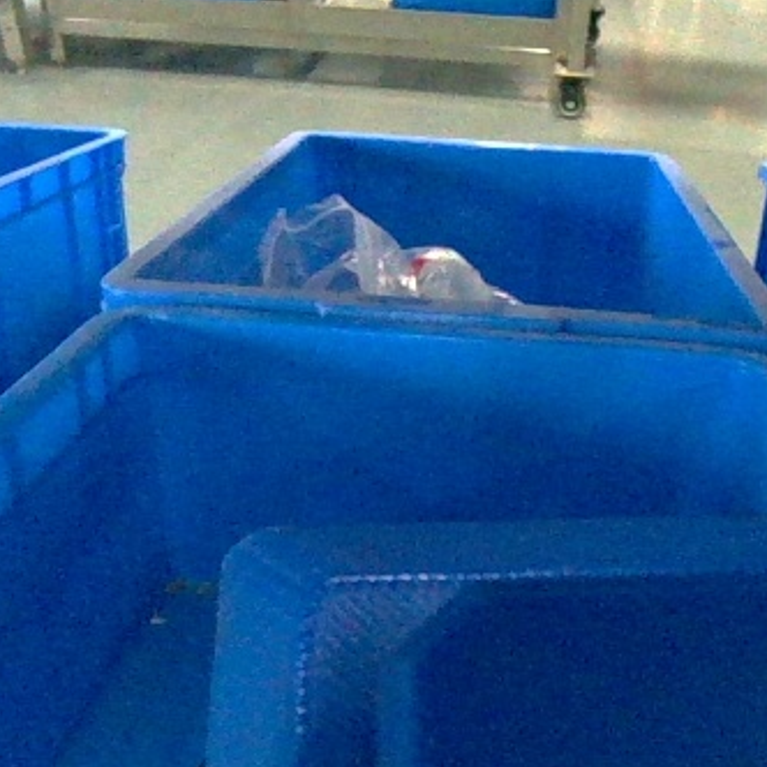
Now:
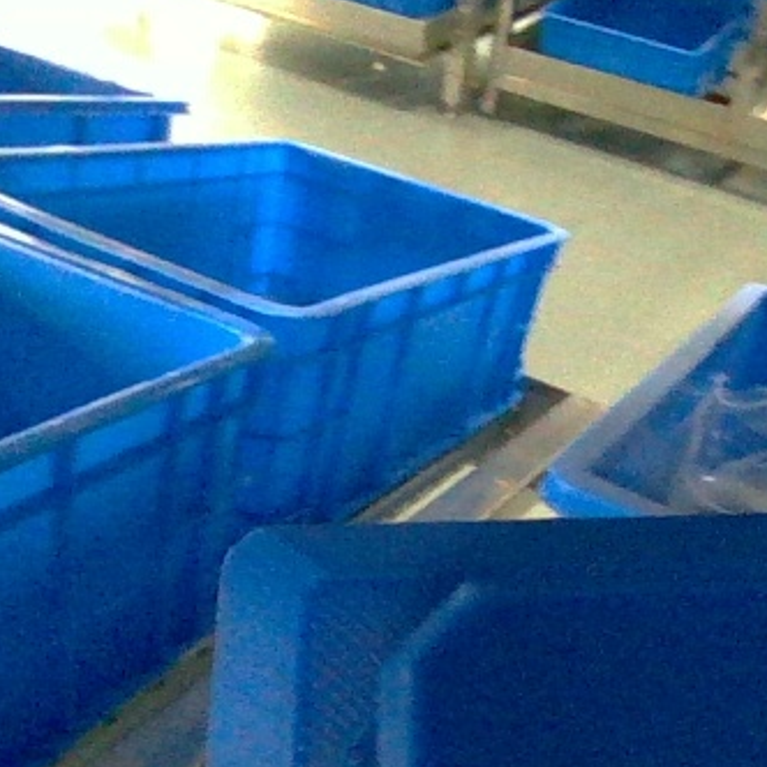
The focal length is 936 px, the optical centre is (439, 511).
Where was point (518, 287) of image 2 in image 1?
[94, 192]
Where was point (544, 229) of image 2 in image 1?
[102, 134]
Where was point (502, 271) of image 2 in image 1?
[67, 176]
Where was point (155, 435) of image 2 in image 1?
out of view
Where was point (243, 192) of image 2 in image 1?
out of view
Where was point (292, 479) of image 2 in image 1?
out of view
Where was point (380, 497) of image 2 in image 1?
hidden
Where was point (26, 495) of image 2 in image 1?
out of view
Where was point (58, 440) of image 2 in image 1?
out of view
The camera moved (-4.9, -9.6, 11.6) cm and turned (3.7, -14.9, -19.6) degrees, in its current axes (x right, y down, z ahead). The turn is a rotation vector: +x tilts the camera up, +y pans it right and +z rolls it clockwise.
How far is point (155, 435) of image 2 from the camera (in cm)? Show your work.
Same point in image 1: out of view, so can't triangulate
Estimated depth ≈ 39.6 cm
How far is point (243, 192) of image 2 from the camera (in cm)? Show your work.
Same point in image 1: out of view, so can't triangulate
Estimated depth ≈ 88.3 cm
